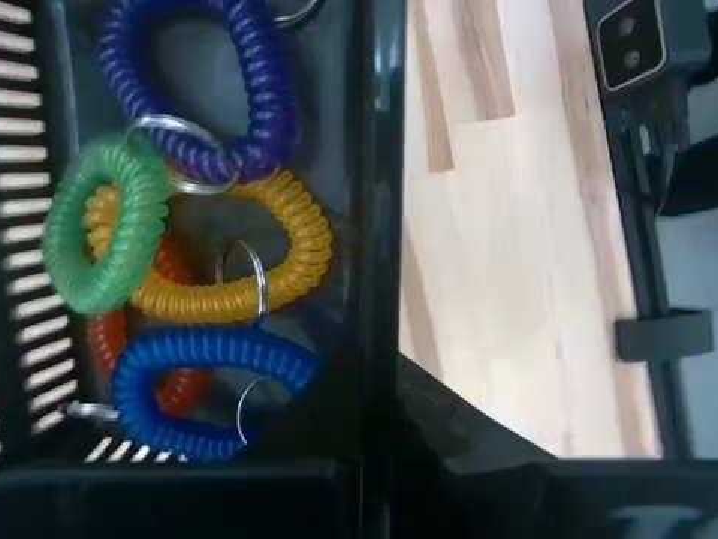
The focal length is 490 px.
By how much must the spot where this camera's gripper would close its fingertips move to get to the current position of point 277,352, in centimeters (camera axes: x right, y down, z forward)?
(-2.1, 0.0, 0.4)

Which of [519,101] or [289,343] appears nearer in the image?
[289,343]

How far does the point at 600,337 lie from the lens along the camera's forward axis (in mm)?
311

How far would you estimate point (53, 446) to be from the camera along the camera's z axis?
0.446 feet

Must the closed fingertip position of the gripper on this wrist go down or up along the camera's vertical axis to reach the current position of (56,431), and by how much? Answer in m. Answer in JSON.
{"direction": "down", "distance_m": 0.028}

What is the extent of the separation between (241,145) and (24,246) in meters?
0.072

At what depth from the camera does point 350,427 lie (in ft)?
0.217

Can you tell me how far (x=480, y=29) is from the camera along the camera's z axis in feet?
0.995

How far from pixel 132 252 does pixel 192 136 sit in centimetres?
2.9

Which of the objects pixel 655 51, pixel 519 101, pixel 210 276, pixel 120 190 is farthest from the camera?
pixel 519 101

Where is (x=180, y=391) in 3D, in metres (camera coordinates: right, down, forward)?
(-0.049, 0.033, 0.128)

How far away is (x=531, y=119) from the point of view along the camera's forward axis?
1.006ft

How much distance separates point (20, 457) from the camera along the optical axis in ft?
0.416

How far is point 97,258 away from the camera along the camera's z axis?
11.2 cm

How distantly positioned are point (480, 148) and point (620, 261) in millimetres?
112

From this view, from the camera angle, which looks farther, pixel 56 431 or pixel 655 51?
pixel 655 51

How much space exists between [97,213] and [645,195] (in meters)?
0.318

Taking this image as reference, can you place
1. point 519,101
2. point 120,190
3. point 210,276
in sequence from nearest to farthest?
point 120,190, point 210,276, point 519,101

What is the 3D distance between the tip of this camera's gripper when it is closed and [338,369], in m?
0.022

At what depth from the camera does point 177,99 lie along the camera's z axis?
0.388ft

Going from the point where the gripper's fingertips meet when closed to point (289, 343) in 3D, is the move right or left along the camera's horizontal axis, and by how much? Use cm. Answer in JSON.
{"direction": "left", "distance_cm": 1.8}

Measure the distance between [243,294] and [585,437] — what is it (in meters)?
0.273

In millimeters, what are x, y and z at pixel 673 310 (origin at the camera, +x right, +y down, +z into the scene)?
(197, 26, 318)

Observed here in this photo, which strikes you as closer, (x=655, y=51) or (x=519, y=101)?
(x=655, y=51)

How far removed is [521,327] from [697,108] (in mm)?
175

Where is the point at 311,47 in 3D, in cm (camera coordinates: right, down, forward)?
(-1.2, -5.4, 11.7)

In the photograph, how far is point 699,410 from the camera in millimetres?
319
